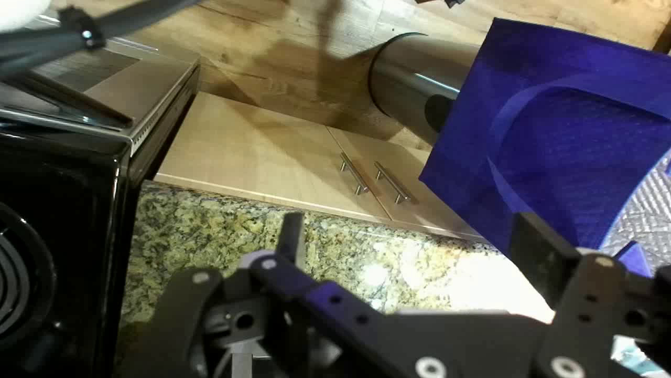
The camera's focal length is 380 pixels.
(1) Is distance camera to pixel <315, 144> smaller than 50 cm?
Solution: No
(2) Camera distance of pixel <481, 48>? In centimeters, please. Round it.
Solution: 70 cm
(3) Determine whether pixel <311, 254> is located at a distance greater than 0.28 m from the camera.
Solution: Yes
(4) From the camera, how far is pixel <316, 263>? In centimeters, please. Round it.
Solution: 57 cm
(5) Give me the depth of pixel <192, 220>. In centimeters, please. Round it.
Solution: 50 cm
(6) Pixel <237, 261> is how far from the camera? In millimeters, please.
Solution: 537 mm
